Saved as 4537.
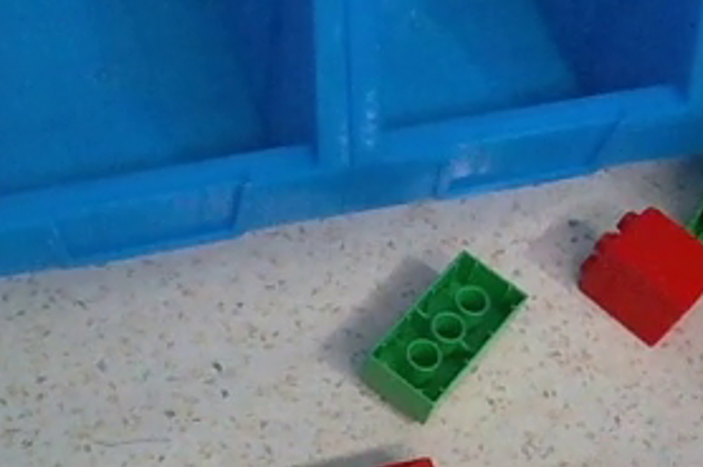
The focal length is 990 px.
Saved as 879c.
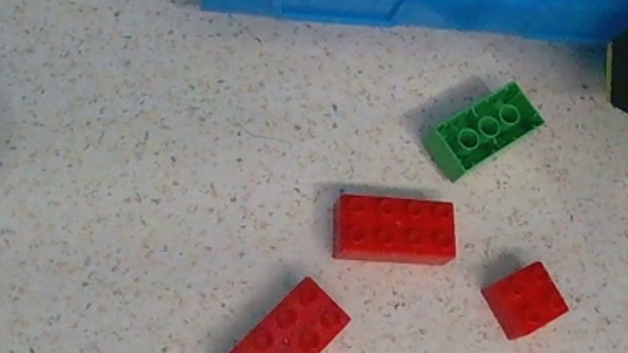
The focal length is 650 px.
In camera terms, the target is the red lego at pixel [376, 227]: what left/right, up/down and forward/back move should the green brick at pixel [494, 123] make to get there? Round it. Left: 3 inches, then down: 2 inches, then back: 1 inch
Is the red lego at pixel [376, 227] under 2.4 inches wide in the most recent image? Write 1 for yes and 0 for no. 1
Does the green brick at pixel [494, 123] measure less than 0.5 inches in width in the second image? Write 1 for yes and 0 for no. 0
